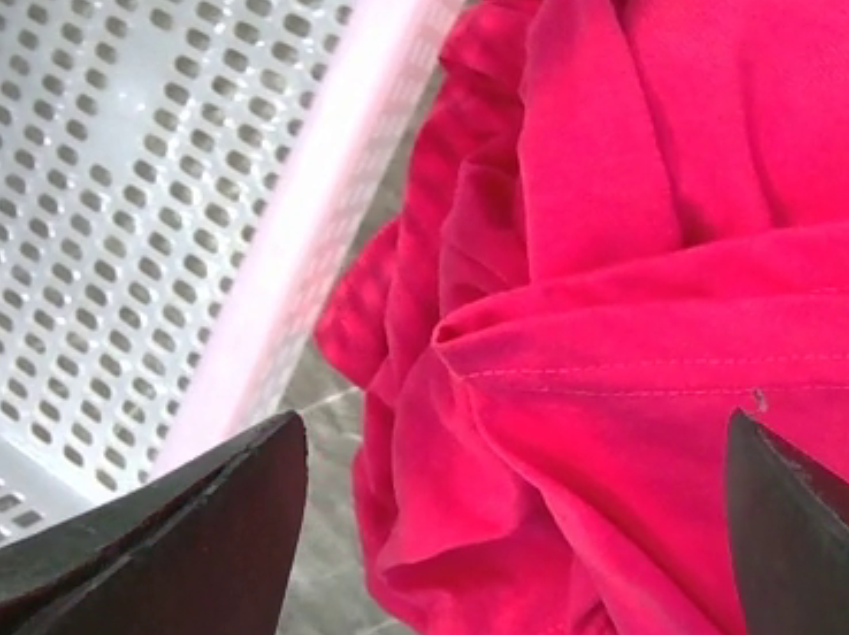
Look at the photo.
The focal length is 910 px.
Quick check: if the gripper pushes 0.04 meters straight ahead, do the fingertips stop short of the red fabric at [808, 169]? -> Yes
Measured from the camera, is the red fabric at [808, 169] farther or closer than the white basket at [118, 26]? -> Closer
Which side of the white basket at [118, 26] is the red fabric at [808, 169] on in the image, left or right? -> Right
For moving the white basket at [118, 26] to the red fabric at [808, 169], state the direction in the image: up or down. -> Down
